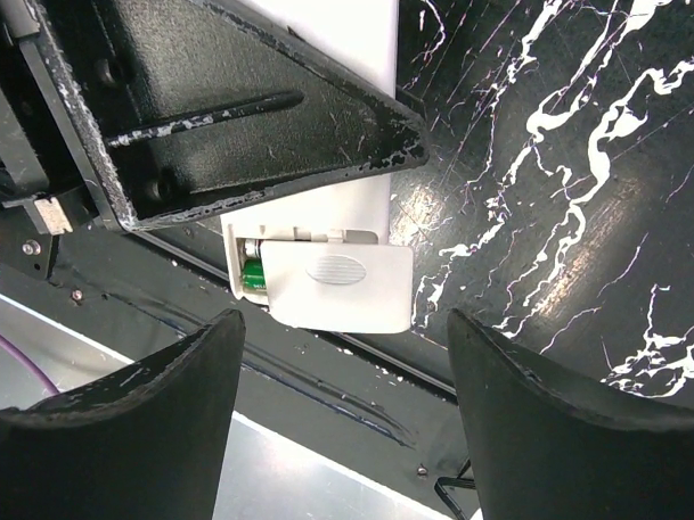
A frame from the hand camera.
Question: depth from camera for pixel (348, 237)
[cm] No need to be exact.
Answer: 14 centimetres from the camera.

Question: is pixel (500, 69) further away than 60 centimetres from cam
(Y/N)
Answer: N

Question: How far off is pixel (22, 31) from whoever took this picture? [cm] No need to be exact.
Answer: The camera is 10 centimetres from pixel (22, 31).

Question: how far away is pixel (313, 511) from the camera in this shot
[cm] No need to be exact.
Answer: Somewhere near 46 centimetres.

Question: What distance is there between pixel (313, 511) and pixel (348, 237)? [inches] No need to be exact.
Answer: 16 inches or so.

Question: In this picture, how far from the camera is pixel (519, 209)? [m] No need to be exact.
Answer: Depth: 0.31 metres.

